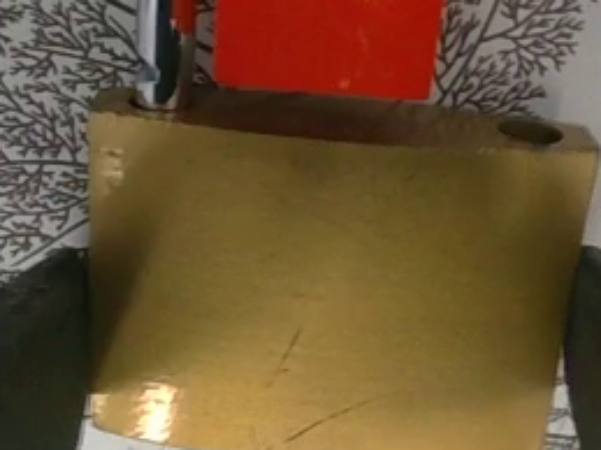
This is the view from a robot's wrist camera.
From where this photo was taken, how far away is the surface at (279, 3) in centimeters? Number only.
10.8
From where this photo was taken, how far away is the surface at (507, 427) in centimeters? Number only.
14.2
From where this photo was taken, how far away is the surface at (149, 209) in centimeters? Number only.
13.0
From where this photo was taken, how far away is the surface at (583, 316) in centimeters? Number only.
13.5
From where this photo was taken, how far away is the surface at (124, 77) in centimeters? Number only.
13.9
